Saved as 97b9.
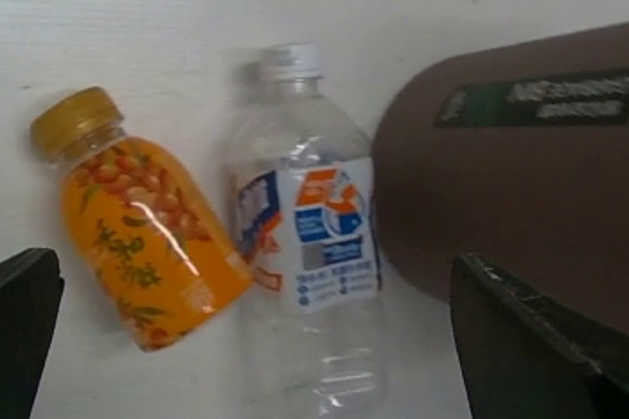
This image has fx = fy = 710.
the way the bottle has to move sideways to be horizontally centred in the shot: right.
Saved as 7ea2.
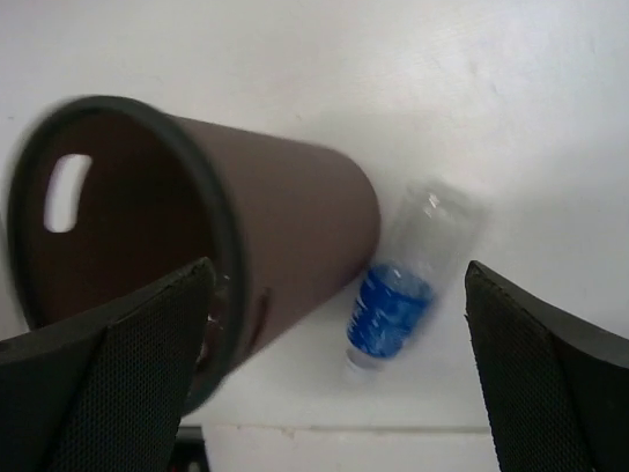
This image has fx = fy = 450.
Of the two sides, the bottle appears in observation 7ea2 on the right.
